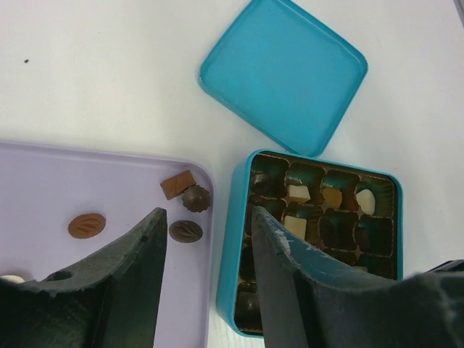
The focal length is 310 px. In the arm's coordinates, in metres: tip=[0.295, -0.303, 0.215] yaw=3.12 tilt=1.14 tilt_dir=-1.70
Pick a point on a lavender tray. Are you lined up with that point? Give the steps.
Lavender tray: pixel (10, 188)
Going straight down, the gripper lands at: (170, 236)
Offset right in the image ≈ -0.164 m
Offset up in the image ≈ 0.046 m
Image right, in the arm's axes = (cos(yaw), sin(yaw)) = (cos(3.12), sin(3.12)) = (-1.000, 0.022)
Image up, in the arm's axes = (-sin(yaw), cos(yaw)) = (-0.022, -1.000)
Move = offset right · image right + offset up · image up = -0.164 · (-1.000, 0.022) + 0.046 · (-0.022, -1.000) = (0.163, -0.050) m
Goal = tip + move = (0.295, -0.303) + (0.163, -0.050) = (0.458, -0.353) m
Distance to move = √(0.163² + (-0.050)²) = 0.170 m
Lined up (within 0.02 m)? 0.170 ≥ 0.02, so no
